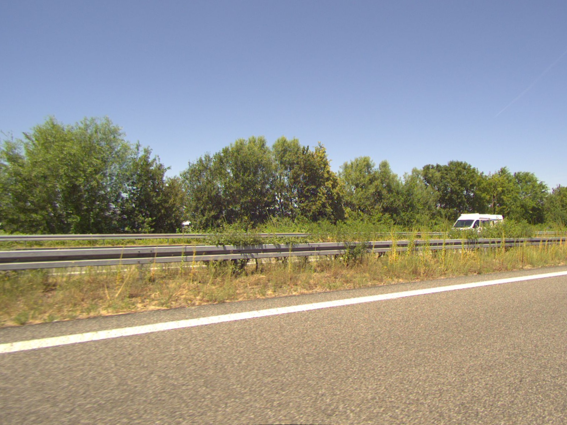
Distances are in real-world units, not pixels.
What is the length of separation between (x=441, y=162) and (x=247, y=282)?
49.1 metres

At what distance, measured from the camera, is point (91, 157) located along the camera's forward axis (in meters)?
24.4

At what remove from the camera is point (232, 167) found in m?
30.4

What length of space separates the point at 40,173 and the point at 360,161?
3103cm

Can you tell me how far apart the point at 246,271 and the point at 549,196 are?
75849mm

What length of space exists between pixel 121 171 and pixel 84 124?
5067 mm

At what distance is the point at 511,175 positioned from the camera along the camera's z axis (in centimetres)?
5983

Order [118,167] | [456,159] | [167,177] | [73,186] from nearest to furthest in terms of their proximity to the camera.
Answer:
[73,186] → [118,167] → [167,177] → [456,159]

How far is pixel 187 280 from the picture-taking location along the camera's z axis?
6.97 m

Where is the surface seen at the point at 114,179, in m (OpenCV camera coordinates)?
(-12.18, -2.27, 25.58)

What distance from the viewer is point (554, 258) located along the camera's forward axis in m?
12.6

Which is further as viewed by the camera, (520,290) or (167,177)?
(167,177)

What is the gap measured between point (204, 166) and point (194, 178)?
1485 mm

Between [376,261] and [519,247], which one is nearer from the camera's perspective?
[376,261]

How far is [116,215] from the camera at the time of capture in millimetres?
26203

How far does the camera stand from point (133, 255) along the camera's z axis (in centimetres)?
678

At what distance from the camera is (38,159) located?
2386 centimetres

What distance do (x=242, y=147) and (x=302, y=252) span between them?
1134 inches

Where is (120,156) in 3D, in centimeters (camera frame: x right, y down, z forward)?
(-1181, -392, 2566)

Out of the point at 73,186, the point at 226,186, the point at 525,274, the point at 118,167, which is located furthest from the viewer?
the point at 226,186

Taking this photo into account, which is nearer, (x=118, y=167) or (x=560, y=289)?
(x=560, y=289)

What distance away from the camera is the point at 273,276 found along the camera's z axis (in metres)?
7.53

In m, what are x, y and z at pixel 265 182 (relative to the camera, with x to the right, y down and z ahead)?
(-1.74, -2.88, 34.86)
